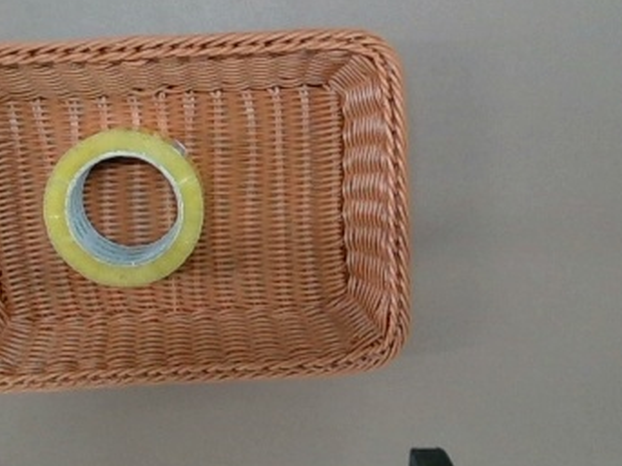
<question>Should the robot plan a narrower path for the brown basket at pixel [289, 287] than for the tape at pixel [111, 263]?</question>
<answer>No.</answer>
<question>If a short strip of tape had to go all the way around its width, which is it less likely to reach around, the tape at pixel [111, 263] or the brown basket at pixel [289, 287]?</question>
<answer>The brown basket.</answer>
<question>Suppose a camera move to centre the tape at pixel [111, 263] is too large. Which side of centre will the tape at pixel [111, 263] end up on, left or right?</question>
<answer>Right.</answer>
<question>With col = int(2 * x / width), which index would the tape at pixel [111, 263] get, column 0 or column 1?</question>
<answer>Column 0.</answer>
